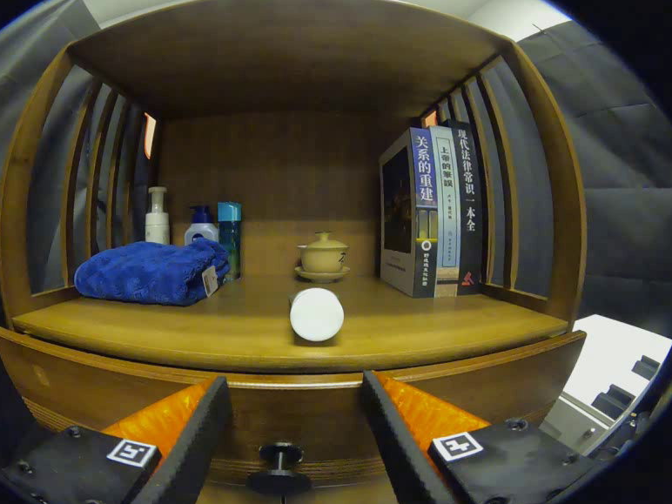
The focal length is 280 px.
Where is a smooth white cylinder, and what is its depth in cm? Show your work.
Position in the image: (317, 315)
Edge pixels: (289, 316), (344, 316)
Size in pixels = 344 - 289 = 55 px
Actual size ~ 3.8 cm
Depth = focal length * actual size / size in pixels = 280 * 3.8 / 55 = 19.3 cm
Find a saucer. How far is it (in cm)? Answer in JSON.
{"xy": [322, 277], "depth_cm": 44.5}
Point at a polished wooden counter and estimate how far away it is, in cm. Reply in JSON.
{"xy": [426, 335], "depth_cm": 19.9}
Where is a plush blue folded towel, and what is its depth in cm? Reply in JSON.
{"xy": [149, 272], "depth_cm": 28.4}
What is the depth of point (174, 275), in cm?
28.6
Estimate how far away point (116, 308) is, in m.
0.254
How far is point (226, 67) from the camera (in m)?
0.317
